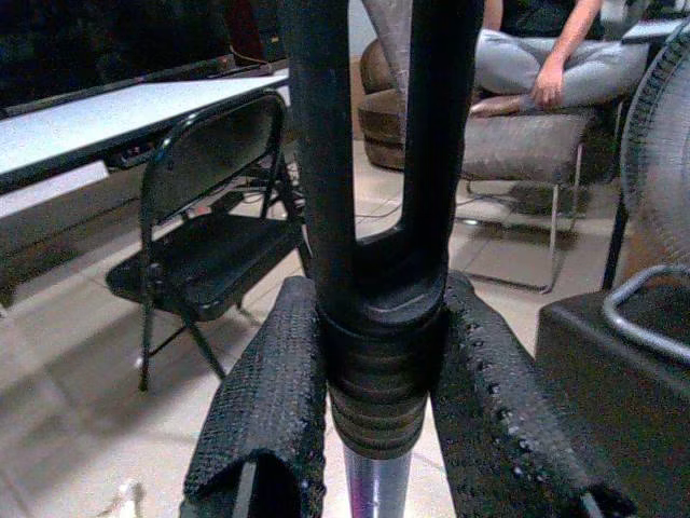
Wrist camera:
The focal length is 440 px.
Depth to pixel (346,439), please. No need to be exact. ~10 centimeters.
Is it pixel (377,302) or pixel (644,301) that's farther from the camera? Pixel (644,301).
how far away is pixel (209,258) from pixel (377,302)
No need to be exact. ~92 centimeters.
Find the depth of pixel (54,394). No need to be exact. ~117 centimeters.
